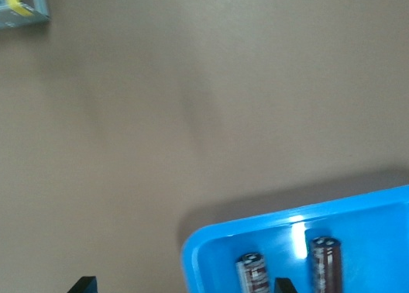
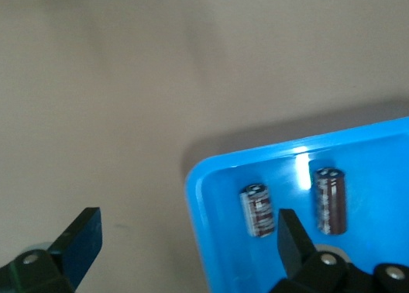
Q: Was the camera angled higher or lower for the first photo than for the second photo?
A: Higher.
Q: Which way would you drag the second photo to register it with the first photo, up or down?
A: Down.
